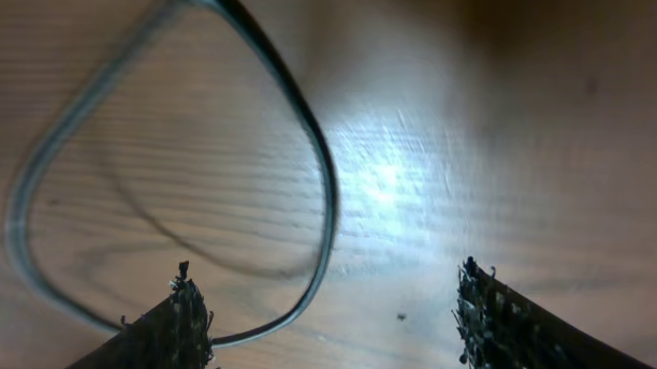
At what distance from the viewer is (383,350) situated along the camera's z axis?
0.200 metres

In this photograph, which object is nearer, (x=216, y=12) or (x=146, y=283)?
(x=216, y=12)

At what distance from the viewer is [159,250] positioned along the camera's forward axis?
0.198 metres

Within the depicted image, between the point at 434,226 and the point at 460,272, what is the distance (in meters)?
0.028

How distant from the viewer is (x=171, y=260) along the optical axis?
20.0 centimetres

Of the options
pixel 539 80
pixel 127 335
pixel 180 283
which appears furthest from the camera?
pixel 180 283

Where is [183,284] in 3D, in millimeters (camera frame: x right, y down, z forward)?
(-88, 61, 210)

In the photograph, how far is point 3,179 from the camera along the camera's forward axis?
0.194 m

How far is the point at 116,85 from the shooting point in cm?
14.6

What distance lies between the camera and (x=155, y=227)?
0.189 m

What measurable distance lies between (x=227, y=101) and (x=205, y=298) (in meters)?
0.132

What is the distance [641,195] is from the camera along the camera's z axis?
0.406ft

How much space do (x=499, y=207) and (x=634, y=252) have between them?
54 mm

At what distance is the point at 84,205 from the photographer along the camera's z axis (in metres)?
0.191

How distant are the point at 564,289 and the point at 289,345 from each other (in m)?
0.154

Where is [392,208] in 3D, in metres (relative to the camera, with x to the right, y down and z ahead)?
(0.027, 0.010, 0.149)

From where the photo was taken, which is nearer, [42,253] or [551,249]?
[551,249]

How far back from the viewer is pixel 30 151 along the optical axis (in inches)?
7.00

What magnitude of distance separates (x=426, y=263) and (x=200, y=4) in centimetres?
14.0

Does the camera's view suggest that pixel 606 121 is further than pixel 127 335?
Yes

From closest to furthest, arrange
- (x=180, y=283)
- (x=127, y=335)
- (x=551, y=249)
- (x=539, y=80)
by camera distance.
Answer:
(x=127, y=335) < (x=539, y=80) < (x=551, y=249) < (x=180, y=283)

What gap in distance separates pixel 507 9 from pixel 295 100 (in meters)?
0.075

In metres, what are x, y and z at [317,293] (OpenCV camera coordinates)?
(-0.006, 0.058, 0.187)
